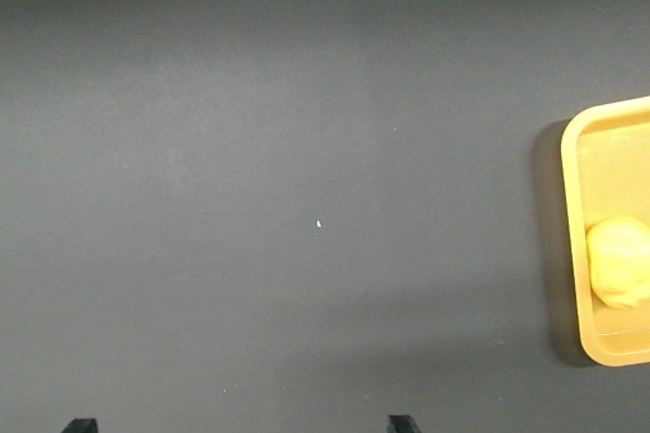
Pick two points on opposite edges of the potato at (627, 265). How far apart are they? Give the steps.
Actual span ≈ 8.7 cm
Opposite edges: (621, 217), (633, 306)
Span in pixels = √((633 − 621)² + (306 − 217)²) = 90 px
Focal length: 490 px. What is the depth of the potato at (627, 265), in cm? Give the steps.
Distance from the camera = focal length × actual span / span in pixels = 490 × 8.7 / 90 = 47.4 cm
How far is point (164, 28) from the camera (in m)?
0.505
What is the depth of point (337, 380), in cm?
54.5
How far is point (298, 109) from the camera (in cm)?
50.8
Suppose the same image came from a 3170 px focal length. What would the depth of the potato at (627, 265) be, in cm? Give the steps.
Distance from the camera = focal length × actual span / span in pixels = 3170 × 8.7 / 90 = 306.4 cm
